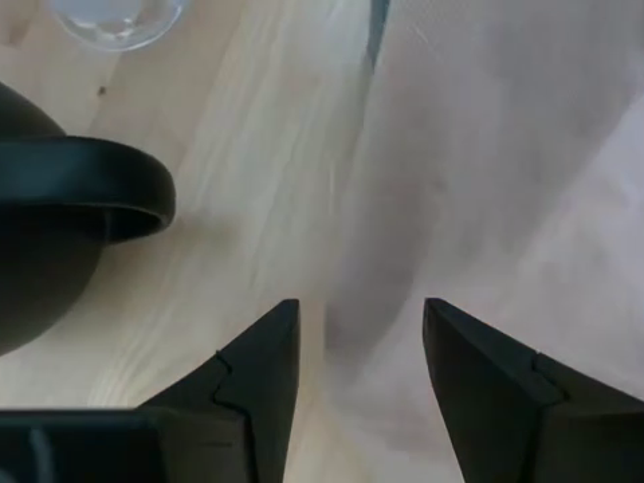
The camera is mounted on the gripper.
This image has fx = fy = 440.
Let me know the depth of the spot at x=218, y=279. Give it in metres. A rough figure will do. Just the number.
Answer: 0.19
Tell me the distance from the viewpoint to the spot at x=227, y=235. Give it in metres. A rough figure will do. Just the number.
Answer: 0.20
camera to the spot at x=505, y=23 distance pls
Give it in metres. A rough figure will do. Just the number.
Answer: 0.19
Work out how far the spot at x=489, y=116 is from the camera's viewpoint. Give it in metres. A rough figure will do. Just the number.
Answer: 0.19
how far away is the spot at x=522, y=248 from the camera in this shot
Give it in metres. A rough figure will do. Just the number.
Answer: 0.19
